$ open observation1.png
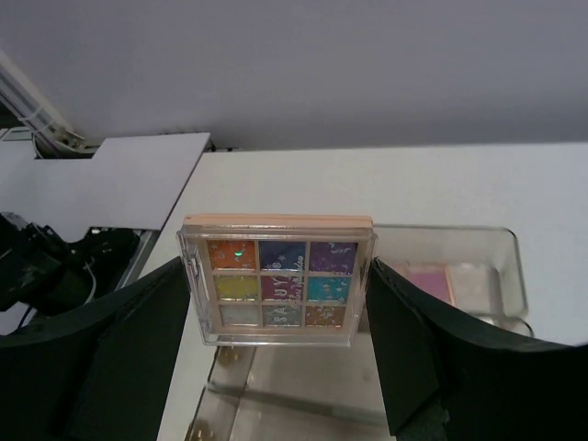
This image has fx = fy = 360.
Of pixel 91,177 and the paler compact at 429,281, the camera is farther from pixel 91,177.
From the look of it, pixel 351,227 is 130 millimetres from the camera.
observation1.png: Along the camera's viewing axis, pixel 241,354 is 324 millimetres out.
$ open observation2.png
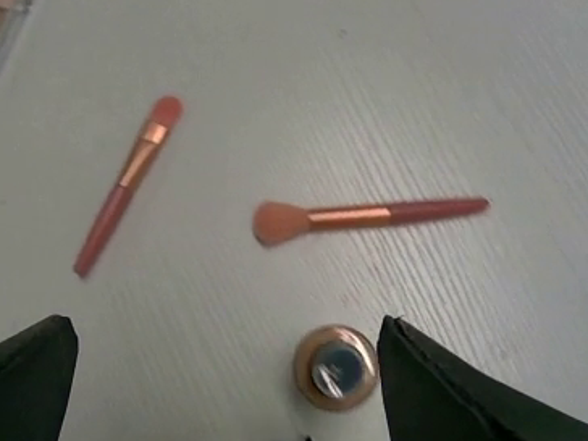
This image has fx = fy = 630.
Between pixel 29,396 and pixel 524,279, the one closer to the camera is pixel 29,396.
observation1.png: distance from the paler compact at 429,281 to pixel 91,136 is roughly 635 millimetres
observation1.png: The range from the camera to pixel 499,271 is 327 millimetres.
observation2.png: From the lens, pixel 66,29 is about 358 millimetres away.
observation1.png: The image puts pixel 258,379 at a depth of 328 millimetres.
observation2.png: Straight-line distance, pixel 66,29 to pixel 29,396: 291 millimetres.
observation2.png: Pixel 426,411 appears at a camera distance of 113 millimetres.
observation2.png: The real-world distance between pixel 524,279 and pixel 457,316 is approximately 38 millimetres.
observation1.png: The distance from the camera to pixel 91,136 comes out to 656 millimetres.
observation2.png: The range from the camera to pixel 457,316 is 318 millimetres.
